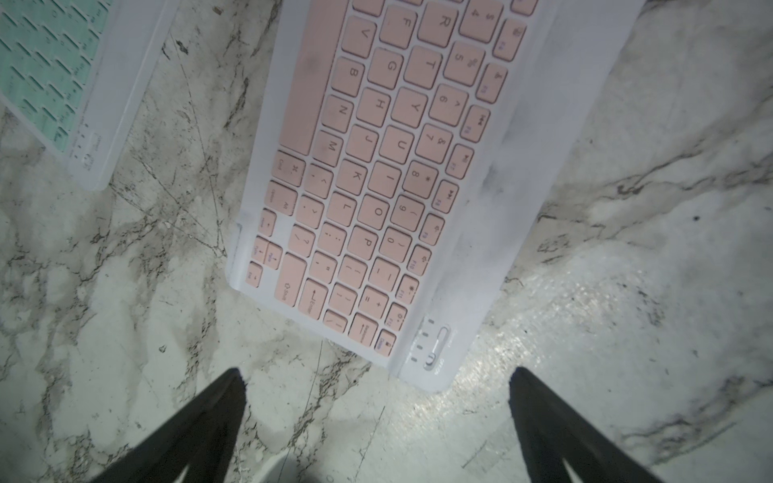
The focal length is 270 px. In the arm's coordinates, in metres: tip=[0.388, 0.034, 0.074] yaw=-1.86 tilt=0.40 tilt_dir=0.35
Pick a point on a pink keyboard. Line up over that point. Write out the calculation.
Pink keyboard: at (404, 67)
Going straight down, the gripper lands at: (406, 313)
Offset right in the image ≈ -0.004 m
Offset up in the image ≈ 0.122 m
Image right, in the arm's axes = (cos(yaw), sin(yaw)) = (cos(-1.86), sin(-1.86)) = (-0.285, -0.958)
Image up, in the arm's axes = (-sin(yaw), cos(yaw)) = (0.958, -0.285)
Move = offset right × image right + offset up × image up = -0.004 × (-0.285, -0.958) + 0.122 × (0.958, -0.285) = (0.118, -0.031) m
New position = tip + move = (0.388, 0.034) + (0.118, -0.031) = (0.506, 0.003) m
Length of the move = √(0.118² + (-0.031)²) = 0.122 m
Lined up already (within 0.02 m)? 0.122 ≥ 0.02, so no
